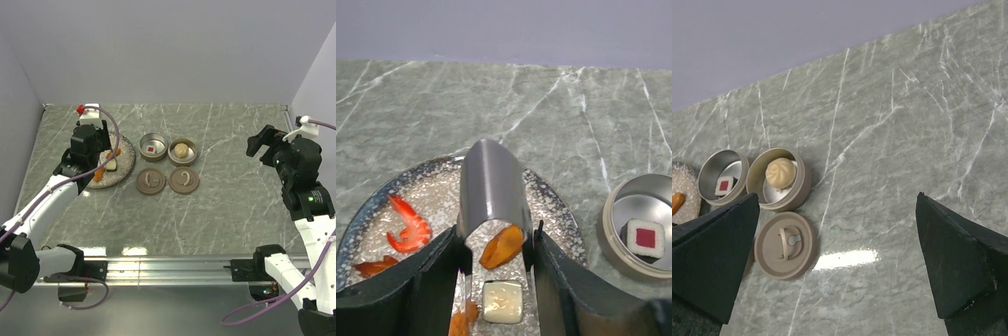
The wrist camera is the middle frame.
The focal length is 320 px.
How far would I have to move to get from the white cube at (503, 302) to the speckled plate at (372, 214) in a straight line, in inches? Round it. 7 inches
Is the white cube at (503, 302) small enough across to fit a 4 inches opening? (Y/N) Y
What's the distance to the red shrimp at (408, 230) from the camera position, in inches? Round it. 14 inches
